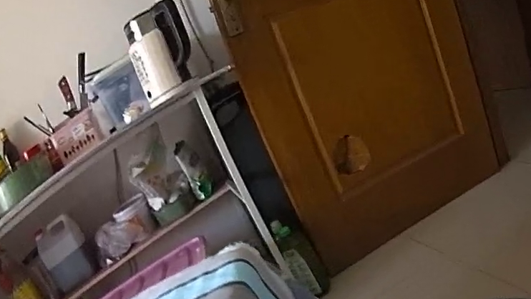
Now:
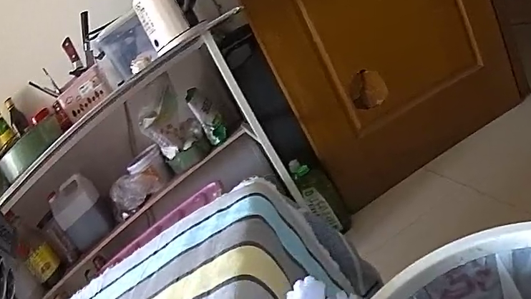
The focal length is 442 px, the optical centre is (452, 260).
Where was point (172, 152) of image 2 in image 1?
[158, 203]
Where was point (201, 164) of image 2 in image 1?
[186, 218]
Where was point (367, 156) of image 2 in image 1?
[348, 221]
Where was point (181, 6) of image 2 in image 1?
[175, 60]
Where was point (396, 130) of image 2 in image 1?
[376, 196]
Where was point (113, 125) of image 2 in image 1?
[102, 171]
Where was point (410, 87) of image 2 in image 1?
[392, 153]
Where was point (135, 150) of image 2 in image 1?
[122, 197]
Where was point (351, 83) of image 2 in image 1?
[334, 148]
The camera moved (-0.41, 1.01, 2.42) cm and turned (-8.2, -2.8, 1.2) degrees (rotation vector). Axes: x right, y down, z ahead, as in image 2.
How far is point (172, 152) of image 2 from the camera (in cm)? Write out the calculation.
In image 1: (158, 203)
Lens distortion: too large to triangulate
Estimated depth ~ 109.8 cm
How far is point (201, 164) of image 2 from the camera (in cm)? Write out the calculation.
In image 1: (186, 218)
Lens distortion: too large to triangulate
Estimated depth ~ 116.3 cm
